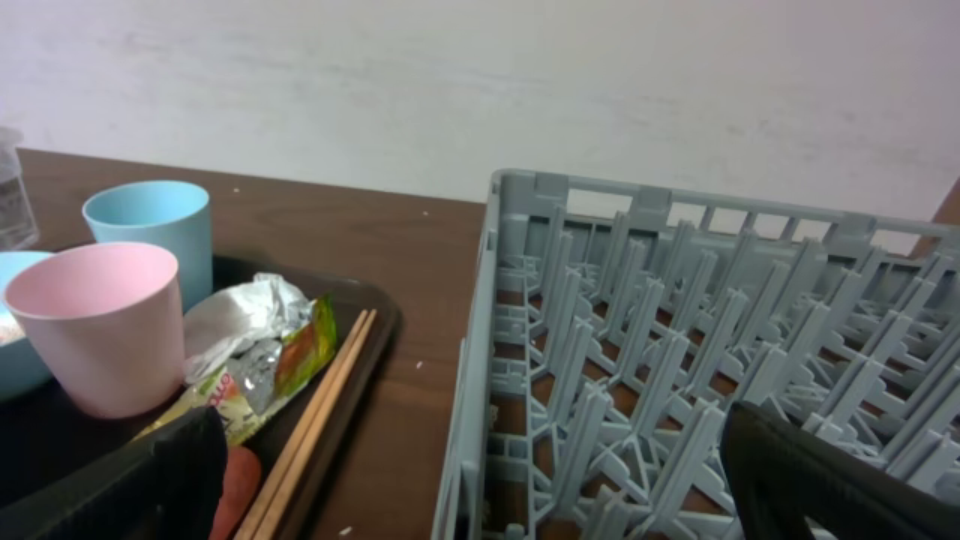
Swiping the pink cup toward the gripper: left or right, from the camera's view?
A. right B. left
A
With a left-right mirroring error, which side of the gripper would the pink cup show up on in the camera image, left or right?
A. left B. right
B
